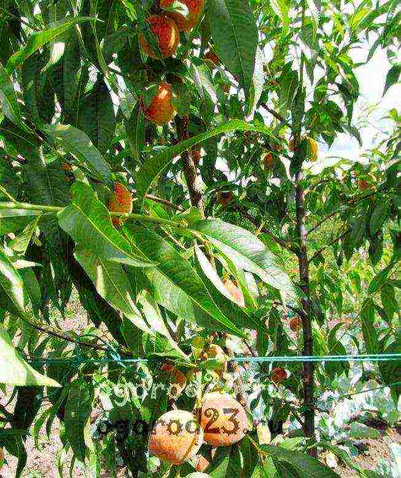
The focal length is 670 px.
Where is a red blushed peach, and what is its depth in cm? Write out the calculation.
Location: (175, 437)
Edges: (156, 456), (195, 418)
Apparent size = sqrt((195 - 156)**2 + (456 - 418)**2) = 54 px
Real size ~ 7.0 cm
Distance = focal length * real size / apparent size = 670 * 7.0 / 54 = 86.9 cm
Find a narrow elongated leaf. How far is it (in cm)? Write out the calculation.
Location: (183, 146)
Edges: (136, 177), (263, 127)
Apparent size = sqrt((263 - 136)**2 + (177 - 127)**2) = 136 px
Real size ~ 15.0 cm
Distance = focal length * real size / apparent size = 670 * 15.0 / 136 = 73.9 cm
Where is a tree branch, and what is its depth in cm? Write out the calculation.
Location: (189, 166)
Edges: (178, 115), (204, 218)
Apparent size = sqrt((204 - 178)**2 + (218 - 115)**2) = 106 px
Real size ~ 15.4 cm
Distance = focal length * real size / apparent size = 670 * 15.4 / 106 = 97.3 cm
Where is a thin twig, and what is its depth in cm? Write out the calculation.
Location: (264, 229)
Edges: (234, 206), (294, 252)
Apparent size = sqrt((294 - 234)**2 + (252 - 206)**2) = 76 px
Real size ~ 16.8 cm
Distance = focal length * real size / apparent size = 670 * 16.8 / 76 = 148.1 cm
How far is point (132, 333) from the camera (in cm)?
82.8
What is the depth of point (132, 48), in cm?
89.6
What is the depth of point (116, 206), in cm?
81.7
